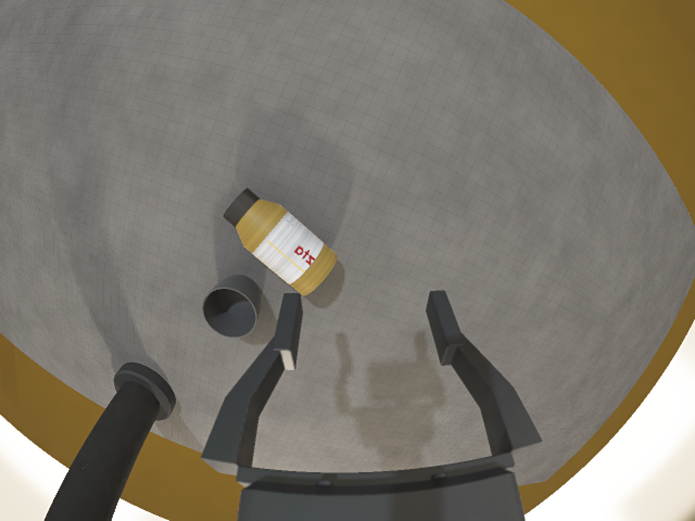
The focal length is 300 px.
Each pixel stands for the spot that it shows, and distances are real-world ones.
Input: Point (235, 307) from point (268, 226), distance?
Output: 10.4 cm
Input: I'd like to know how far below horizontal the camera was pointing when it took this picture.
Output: 70°
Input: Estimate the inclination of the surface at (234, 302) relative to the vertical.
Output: 90°
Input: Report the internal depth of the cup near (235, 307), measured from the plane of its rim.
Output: 3.2 cm
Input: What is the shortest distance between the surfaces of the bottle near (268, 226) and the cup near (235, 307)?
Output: 2.7 cm
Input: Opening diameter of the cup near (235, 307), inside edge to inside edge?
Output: 4.7 cm
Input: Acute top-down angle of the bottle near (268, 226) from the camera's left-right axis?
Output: 44°
